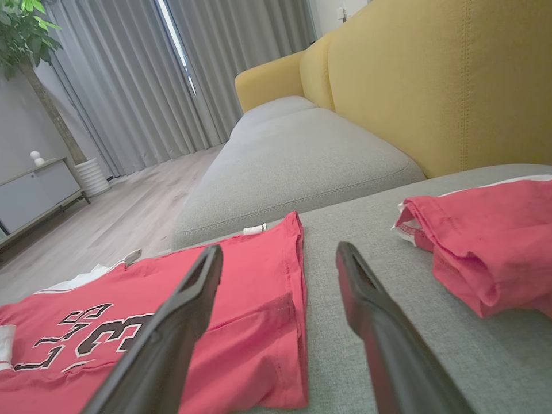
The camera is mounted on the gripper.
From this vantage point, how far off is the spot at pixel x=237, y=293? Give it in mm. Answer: 260 mm
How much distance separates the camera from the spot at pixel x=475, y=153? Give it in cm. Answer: 48.8 cm
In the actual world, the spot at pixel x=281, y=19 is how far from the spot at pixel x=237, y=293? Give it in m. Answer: 3.594 m
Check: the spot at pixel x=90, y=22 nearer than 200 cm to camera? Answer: no
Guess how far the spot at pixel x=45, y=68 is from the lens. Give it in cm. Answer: 317.1 cm
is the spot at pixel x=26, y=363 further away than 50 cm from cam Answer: no
